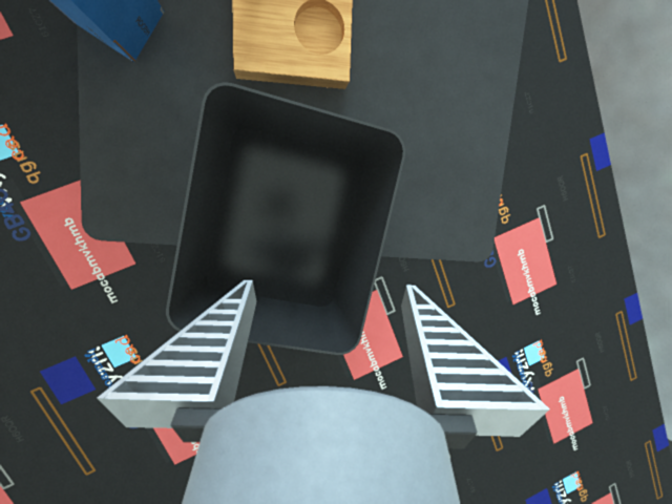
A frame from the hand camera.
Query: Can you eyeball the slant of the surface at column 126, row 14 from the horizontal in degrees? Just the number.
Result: 90
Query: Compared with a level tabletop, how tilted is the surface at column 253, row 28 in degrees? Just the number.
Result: 0
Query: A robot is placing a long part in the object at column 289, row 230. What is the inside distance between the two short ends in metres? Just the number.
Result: 0.145
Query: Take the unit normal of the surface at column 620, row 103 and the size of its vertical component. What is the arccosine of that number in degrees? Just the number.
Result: 90
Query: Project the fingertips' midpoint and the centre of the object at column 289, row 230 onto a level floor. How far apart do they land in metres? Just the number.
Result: 0.030
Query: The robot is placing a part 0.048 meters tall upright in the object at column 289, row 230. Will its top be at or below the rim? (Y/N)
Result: Y
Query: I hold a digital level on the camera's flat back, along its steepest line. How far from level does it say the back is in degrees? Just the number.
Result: 13
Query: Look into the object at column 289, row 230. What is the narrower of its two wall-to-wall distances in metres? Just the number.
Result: 0.119
